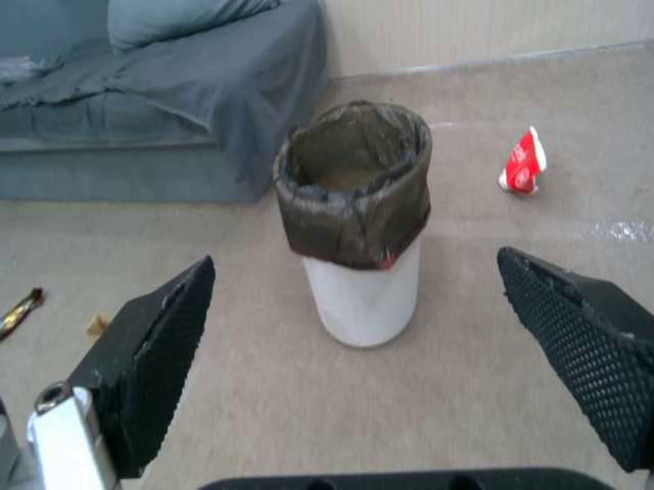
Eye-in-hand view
How far off is the trash bin seen at column 362, row 299 from whoever took this picture?
[a] 31.7 cm
[b] 53.2 cm
b
How far off is the surface at column 206, row 459 from whoever took this picture?
[a] 52.7 cm
[b] 114.4 cm
[c] 24.3 cm
[d] 248.4 cm
a
Can you measure the surface at column 296, row 75 to the surface at column 206, row 459?
[a] 42.6 cm
[b] 90.1 cm
b
What's the additional depth of the surface at column 188, row 190 compared with the surface at column 519, row 433?
[a] 134.6 cm
[b] 62.4 cm
[c] 28.9 cm
b
If you measured from the camera, would the surface at column 368, row 89 or the surface at column 296, row 75 be closer?
[a] the surface at column 368, row 89
[b] the surface at column 296, row 75
b
